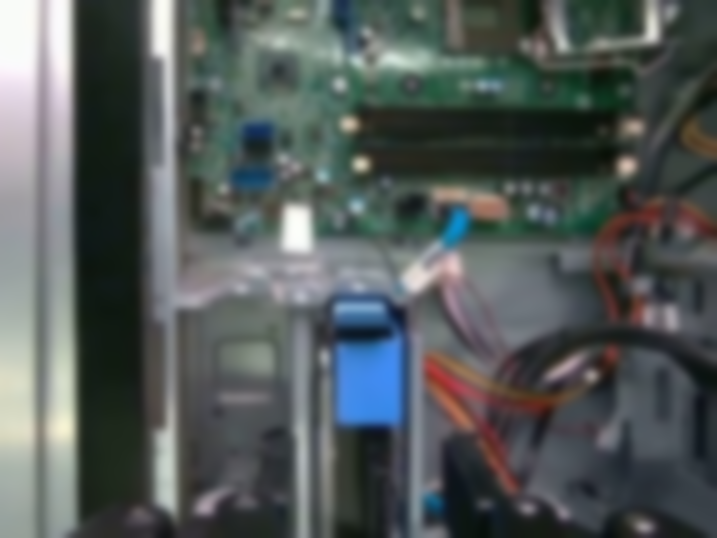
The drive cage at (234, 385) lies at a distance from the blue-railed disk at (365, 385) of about 0.170 meters.
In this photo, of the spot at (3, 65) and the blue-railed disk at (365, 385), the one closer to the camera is the blue-railed disk at (365, 385).
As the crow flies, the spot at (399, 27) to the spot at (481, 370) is 0.193 meters.
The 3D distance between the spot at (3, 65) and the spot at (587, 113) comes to 0.323 meters.
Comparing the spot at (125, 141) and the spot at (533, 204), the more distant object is the spot at (533, 204).
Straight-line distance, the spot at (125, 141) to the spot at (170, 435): 0.086 meters.
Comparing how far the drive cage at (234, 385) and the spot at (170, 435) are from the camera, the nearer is the spot at (170, 435).
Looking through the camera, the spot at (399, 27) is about 0.325 meters away.
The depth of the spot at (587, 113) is 0.333 meters.
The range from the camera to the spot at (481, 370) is 0.345 meters.
